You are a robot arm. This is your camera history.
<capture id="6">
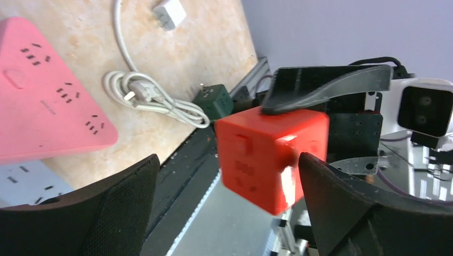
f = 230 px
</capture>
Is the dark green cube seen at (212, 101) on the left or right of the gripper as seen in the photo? Left
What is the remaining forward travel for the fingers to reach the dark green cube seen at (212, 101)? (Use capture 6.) About 9.3 inches
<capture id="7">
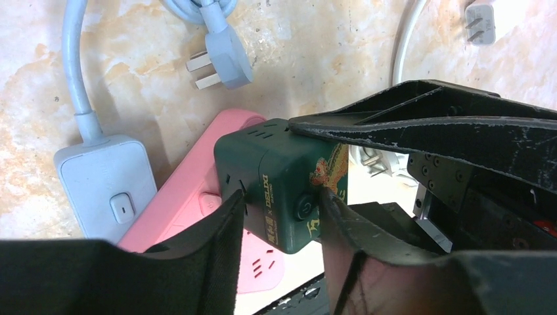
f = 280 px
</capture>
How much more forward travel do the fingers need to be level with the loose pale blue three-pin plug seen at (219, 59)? About 2.5 inches
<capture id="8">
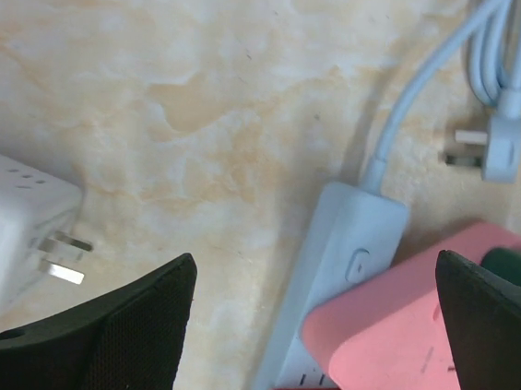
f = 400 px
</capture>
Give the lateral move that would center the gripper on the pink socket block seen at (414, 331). Right by 1.9 inches
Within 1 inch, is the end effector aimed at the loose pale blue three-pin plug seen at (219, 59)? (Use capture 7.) No
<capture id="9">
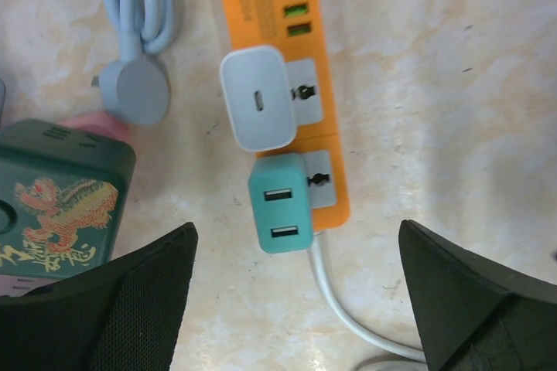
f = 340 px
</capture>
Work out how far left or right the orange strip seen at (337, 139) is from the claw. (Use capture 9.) Right by 0.8 inches
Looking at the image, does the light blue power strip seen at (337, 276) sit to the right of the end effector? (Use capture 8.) Yes
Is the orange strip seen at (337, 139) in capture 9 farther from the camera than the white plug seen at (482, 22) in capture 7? No
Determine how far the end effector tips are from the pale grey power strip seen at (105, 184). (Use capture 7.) About 3.9 inches
